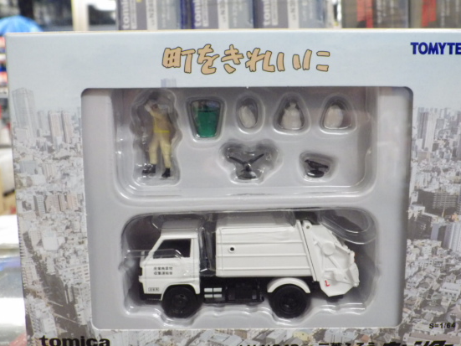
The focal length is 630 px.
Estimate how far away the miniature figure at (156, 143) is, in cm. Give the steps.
Opposite edges: (154, 99), (151, 174)
True size: about 2.7 cm
Size in pixels = sqrt((154 - 151)^2 + (174 - 99)^2) = 75 px
Distance = focal length * true size / size in pixels = 630 * 2.7 / 75 = 22.7 cm
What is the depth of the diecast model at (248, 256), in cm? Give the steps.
Opposite edges: (139, 267), (358, 267)
True size: about 8.2 cm
Size in pixels = 358 - 139 = 219 px
Distance = focal length * true size / size in pixels = 630 * 8.2 / 219 = 23.6 cm
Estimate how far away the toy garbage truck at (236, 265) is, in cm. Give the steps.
Opposite edges: (139, 265), (357, 265)
True size: about 8.2 cm
Size in pixels = 357 - 139 = 218 px
Distance = focal length * true size / size in pixels = 630 * 8.2 / 218 = 23.7 cm
